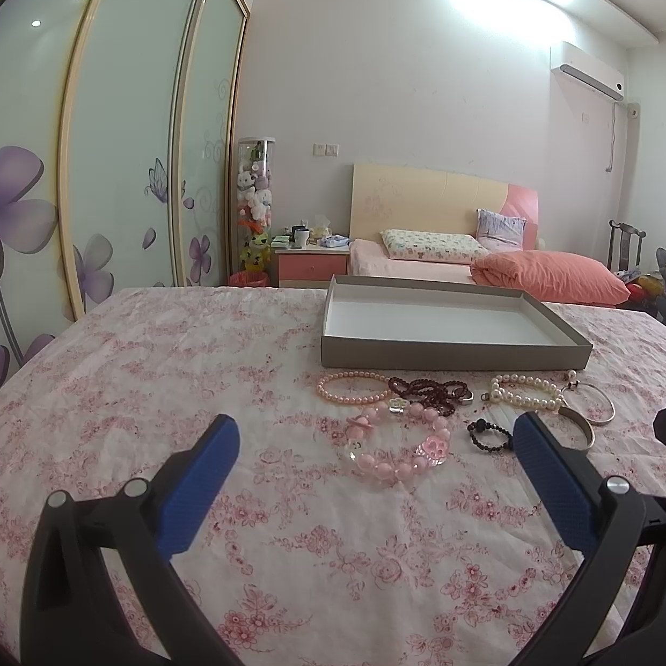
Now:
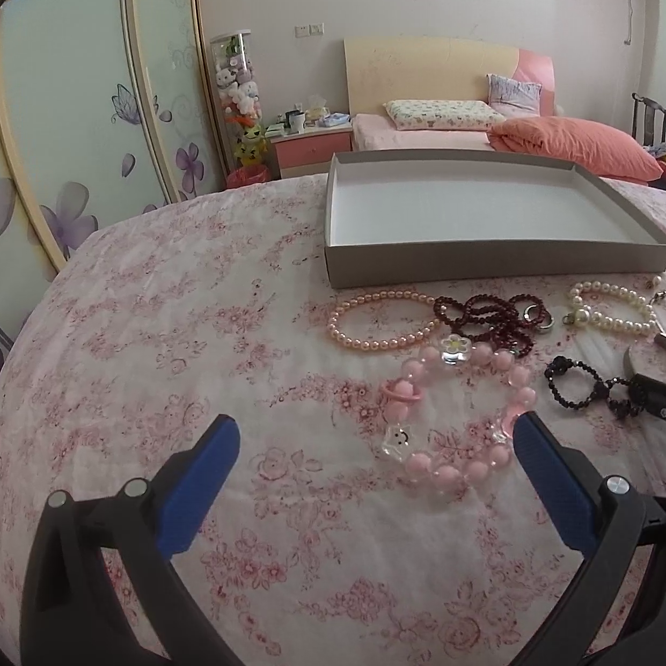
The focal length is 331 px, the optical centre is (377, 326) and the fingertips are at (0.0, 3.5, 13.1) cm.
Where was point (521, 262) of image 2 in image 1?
[455, 360]
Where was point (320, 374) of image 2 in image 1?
[308, 412]
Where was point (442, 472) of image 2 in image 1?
[380, 466]
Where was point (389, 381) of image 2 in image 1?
[353, 417]
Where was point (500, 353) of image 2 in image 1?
[428, 410]
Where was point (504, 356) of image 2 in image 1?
[430, 412]
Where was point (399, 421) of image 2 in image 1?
[357, 438]
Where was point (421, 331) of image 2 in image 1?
[378, 395]
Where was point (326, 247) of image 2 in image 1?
[321, 339]
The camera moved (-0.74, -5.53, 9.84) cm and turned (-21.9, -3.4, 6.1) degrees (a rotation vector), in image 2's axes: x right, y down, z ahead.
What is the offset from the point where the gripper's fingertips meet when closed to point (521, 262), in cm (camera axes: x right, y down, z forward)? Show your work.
In image 1: (455, 360)
Lens distortion: too large to triangulate
Estimated depth ~ 22.0 cm
Right of the camera ~ 10.4 cm
Down from the camera ~ -4.6 cm
From the fingertips = (right, down, depth) - fingertips = (10.4, -4.6, 22.0) - (0.0, 3.5, 13.1) = (10.4, -8.1, 8.9) cm
Between the fingers? no
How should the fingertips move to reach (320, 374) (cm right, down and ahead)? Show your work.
In image 1: (308, 412)
Lens distortion: small
Corrected for the turn = (308, 412) rotated by (21.9, 3.4, -6.1) degrees = (333, 289)
Shift in y = 289 - 374 = -85 px
Pixels from centre = 289 - 326 = -37 px
Depth = (focal length * move down - pixels from centre * move ahead) / shift = (331 * (-5.53) - (-37) * 9.84) / (-85) = (-1830.43 - (-364.08)) / (-85) = -1466.35 / (-85) = 17.3 cm
Right of the camera ~ -3.1 cm
Down from the camera ~ 2.6 cm
From the fingertips = (right, down, depth) - fingertips = (-3.1, 2.6, 17.3) - (0.0, 3.5, 13.1) = (-3.1, -0.9, 4.2) cm
Between the fingers? no
